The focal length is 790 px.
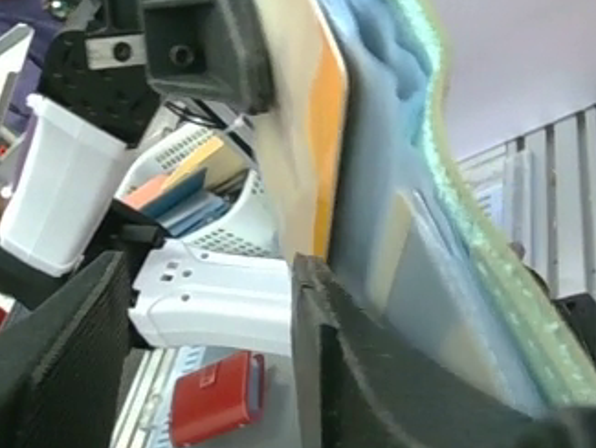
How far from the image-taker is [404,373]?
90 millimetres

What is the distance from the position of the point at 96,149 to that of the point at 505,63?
426 millimetres

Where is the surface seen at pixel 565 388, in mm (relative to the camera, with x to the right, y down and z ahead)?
(29, 18, 89)

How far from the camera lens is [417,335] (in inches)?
4.38

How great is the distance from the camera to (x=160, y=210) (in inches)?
37.91

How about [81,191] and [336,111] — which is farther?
[81,191]

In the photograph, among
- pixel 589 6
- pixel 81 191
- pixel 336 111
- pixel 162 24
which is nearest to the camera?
pixel 336 111

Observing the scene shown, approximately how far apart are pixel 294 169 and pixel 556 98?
617mm

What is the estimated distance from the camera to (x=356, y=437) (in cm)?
7.4

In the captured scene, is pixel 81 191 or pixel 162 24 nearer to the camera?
pixel 162 24

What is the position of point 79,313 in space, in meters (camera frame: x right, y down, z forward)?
(-0.030, 0.012, 0.108)

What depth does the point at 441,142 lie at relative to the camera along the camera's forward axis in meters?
0.10

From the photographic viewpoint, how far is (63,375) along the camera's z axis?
9.5 cm

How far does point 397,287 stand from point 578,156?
61.8 cm

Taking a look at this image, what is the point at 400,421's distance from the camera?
7.4 centimetres

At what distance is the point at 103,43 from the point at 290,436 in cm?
54.1

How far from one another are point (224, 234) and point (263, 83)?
0.71 m

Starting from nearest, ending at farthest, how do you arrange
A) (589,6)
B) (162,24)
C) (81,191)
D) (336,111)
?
(336,111), (162,24), (81,191), (589,6)

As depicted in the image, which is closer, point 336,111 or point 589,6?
point 336,111

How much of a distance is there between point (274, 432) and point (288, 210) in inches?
23.39

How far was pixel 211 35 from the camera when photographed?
20.8 cm

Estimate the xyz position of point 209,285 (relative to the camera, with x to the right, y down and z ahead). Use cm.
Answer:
(-5.8, 3.9, 51.4)

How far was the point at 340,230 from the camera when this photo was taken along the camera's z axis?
0.14 meters
